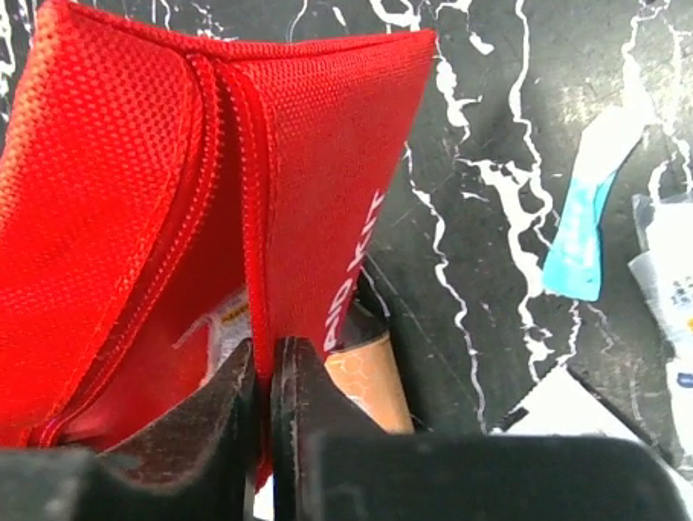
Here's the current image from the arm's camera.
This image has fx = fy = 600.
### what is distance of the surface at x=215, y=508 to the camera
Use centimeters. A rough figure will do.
Maybe 6 centimeters.

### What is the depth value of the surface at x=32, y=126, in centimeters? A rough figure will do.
About 9 centimeters.

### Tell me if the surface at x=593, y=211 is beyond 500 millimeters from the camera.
Nope

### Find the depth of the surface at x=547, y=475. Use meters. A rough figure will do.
0.03 meters.

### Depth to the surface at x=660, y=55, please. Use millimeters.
It's about 230 millimeters away.

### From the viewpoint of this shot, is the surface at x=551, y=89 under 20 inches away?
Yep

